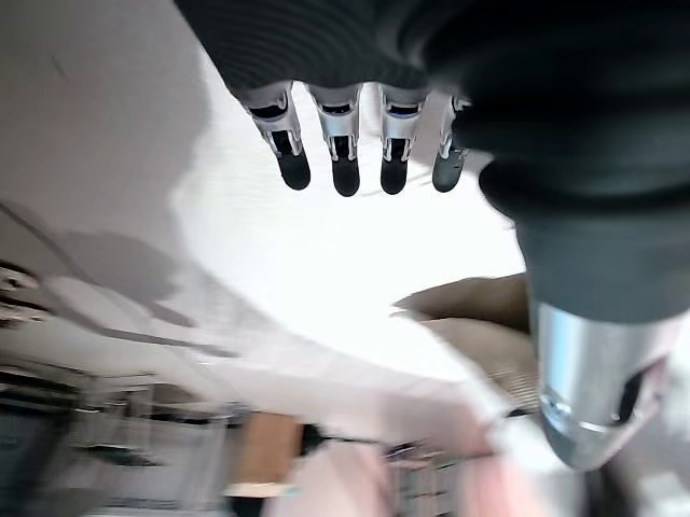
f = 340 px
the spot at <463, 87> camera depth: 6 cm.
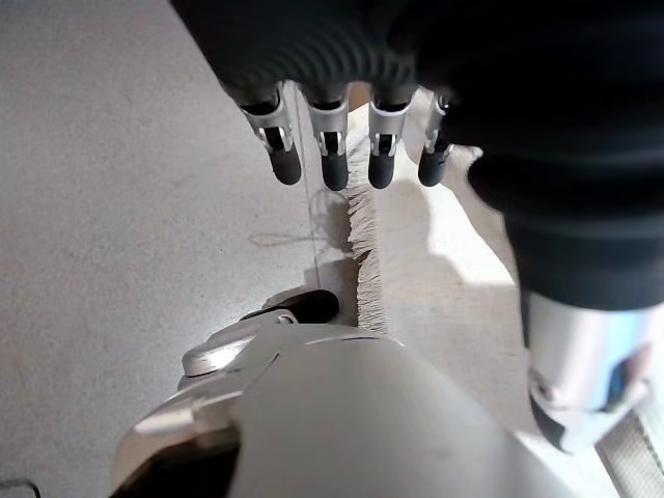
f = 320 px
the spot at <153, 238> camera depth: 59 cm.
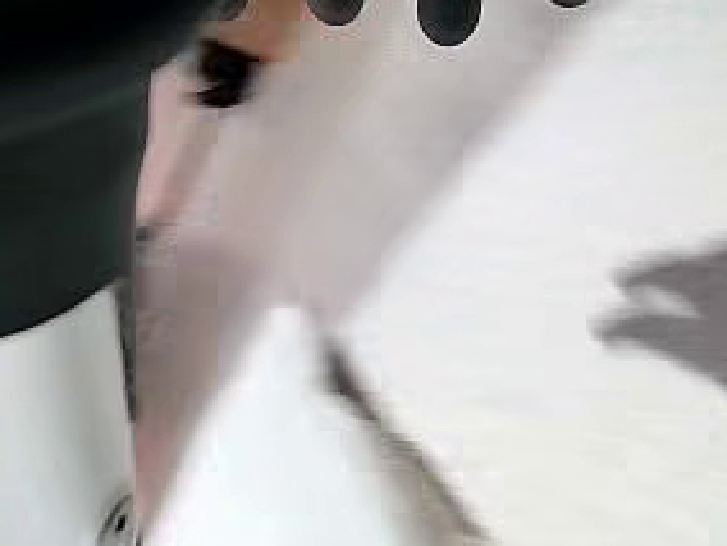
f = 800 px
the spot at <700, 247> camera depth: 18 cm.
